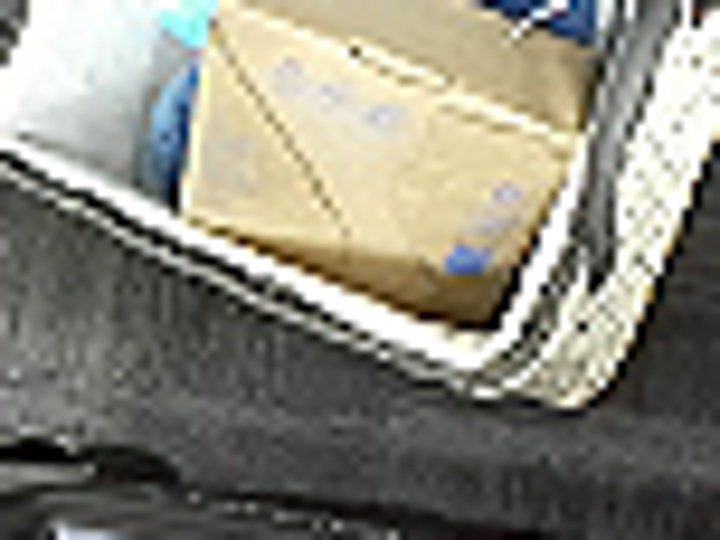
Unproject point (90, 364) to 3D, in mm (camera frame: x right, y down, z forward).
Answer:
(-218, 76, 669)

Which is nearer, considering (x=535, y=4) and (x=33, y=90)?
(x=535, y=4)

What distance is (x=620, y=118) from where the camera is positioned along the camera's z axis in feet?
0.968

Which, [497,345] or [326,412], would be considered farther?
[326,412]

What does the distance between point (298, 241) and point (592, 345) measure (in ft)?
0.515

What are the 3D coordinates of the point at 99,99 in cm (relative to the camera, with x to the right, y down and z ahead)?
(-17.9, -11.7, 56.7)

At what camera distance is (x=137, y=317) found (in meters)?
0.654

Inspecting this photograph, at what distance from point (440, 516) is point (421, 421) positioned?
0.196 ft

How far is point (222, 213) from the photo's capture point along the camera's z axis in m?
0.420

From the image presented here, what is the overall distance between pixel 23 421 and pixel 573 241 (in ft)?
1.749

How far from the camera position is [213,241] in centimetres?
42.1

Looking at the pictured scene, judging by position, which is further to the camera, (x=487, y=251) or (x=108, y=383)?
(x=108, y=383)

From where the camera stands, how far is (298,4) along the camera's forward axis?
352 millimetres

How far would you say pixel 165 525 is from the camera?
364mm

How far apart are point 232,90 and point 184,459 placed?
1.115ft

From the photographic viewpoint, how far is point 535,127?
33.7cm

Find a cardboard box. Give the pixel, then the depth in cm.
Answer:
(374, 118), 35.6 cm

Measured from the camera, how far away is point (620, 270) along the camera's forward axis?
0.405 metres
